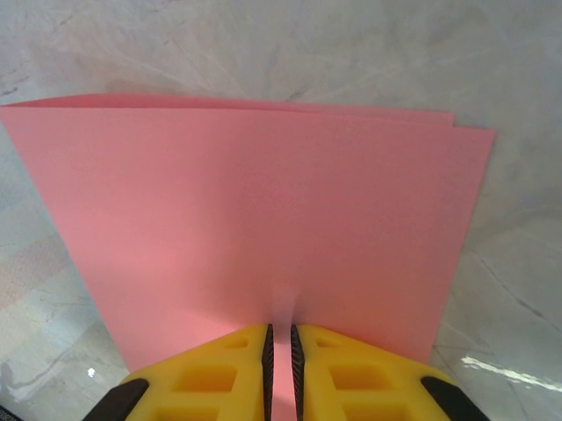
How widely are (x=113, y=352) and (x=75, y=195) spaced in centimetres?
9.3

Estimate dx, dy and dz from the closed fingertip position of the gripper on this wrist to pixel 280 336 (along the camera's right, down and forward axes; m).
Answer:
(0.000, -0.001, 0.001)

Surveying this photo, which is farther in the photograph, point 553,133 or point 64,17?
point 64,17

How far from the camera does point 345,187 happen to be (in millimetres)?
64

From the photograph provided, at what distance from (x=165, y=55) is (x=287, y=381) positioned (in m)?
0.093

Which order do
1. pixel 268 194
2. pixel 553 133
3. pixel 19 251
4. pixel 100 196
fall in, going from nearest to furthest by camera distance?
1. pixel 553 133
2. pixel 268 194
3. pixel 100 196
4. pixel 19 251

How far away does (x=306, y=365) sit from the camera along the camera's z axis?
6.7cm

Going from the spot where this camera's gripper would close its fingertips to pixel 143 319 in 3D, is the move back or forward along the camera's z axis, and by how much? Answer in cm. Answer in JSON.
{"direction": "forward", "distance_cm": 2.6}

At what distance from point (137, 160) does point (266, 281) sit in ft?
0.139

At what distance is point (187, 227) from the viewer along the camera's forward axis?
8.6 cm

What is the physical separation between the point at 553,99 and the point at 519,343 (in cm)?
4.5

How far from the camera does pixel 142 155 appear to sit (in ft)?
0.264

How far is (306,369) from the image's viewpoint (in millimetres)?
66

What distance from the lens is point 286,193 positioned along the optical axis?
7.0 cm

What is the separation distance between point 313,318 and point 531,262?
47mm

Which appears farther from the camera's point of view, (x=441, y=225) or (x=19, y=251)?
(x=19, y=251)

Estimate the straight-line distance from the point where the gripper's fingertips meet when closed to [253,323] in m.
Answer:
0.009

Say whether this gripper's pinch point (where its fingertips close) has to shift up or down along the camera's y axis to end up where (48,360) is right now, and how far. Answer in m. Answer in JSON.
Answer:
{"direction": "down", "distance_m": 0.057}

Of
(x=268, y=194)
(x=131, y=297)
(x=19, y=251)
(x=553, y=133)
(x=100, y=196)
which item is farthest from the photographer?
(x=19, y=251)

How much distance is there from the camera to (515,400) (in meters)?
0.071

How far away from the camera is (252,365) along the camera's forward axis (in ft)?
0.220

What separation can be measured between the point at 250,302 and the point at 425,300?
43 mm

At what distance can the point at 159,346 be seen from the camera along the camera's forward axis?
0.124m

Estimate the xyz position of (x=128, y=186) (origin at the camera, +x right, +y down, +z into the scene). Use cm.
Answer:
(-3.8, -0.6, 8.7)

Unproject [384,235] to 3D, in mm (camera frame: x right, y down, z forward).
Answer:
(21, 5, 66)

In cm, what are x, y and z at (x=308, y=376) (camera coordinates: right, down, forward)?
(0.6, 3.1, 6.4)

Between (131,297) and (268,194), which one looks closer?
(268,194)
